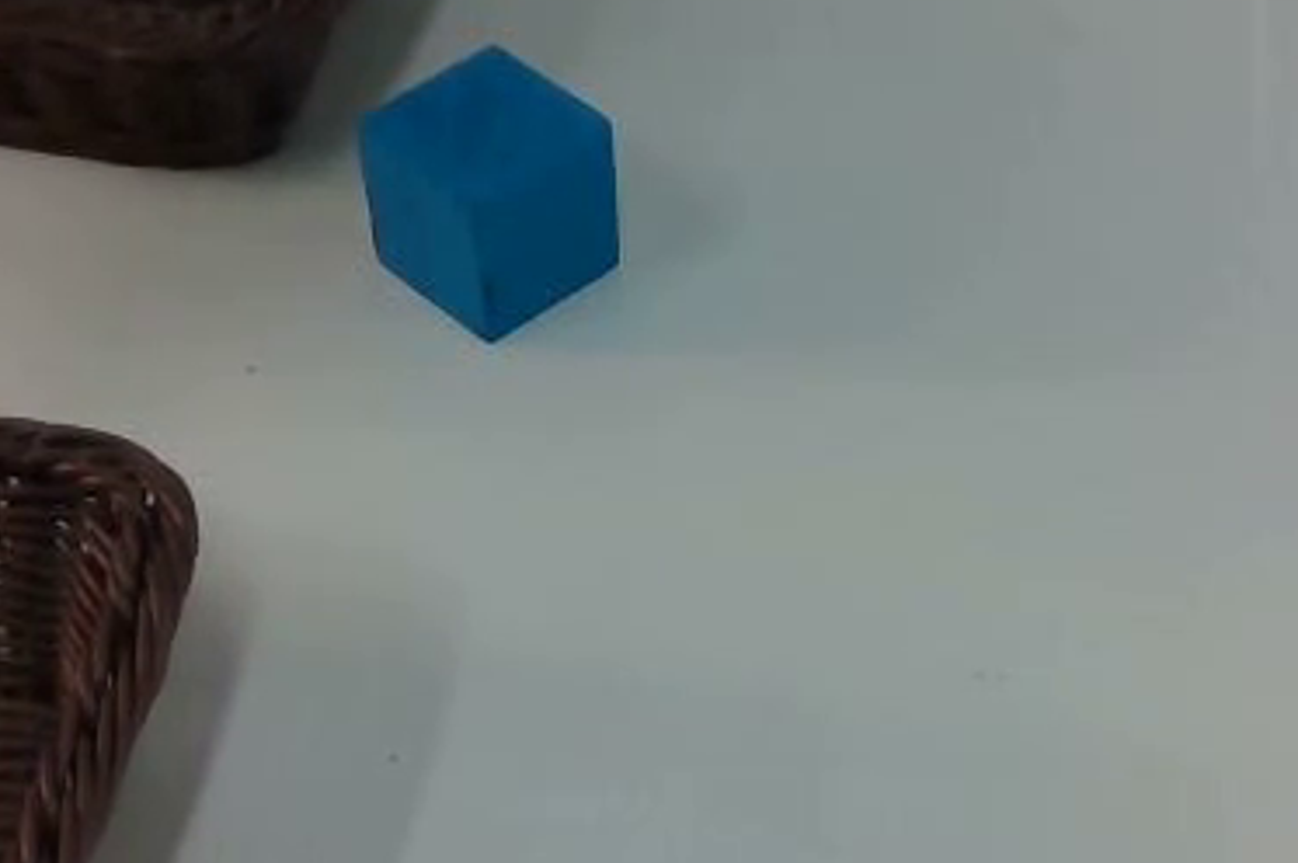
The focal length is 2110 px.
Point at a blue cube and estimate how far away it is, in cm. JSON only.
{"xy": [488, 189], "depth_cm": 53.8}
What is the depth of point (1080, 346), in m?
0.568
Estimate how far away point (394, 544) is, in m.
0.525
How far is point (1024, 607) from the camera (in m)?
0.508
